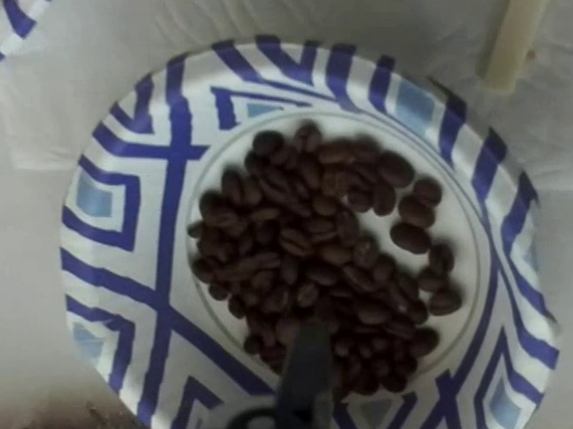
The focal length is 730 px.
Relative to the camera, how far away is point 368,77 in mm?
185

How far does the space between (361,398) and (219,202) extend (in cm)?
8.7

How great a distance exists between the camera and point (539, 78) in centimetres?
20.1

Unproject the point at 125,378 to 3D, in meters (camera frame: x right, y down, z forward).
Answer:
(-0.052, 0.055, 0.248)

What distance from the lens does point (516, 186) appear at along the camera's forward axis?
0.18 m

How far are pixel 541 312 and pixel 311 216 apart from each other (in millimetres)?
82

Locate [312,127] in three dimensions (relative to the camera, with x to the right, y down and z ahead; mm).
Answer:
(9, -27, 230)

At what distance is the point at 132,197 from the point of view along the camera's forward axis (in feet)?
0.78

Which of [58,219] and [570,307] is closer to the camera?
[570,307]

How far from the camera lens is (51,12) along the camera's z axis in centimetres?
25.1

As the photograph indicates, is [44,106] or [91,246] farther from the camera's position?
[44,106]

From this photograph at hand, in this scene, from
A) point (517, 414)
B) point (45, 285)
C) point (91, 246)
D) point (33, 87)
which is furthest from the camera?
point (45, 285)

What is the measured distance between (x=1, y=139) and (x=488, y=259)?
175mm

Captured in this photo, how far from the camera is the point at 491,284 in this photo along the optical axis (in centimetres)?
22.3

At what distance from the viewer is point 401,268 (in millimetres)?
240

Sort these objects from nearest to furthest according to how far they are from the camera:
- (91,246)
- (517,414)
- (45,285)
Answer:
1. (517,414)
2. (91,246)
3. (45,285)

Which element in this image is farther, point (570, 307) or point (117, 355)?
point (117, 355)

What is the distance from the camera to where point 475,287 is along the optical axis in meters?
0.23

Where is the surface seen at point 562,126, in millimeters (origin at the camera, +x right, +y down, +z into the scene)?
(79, -25, 203)

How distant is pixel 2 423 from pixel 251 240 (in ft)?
0.52

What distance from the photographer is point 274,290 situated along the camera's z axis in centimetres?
25.1

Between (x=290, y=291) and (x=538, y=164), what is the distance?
3.61 inches

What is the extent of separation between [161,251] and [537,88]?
13.4cm
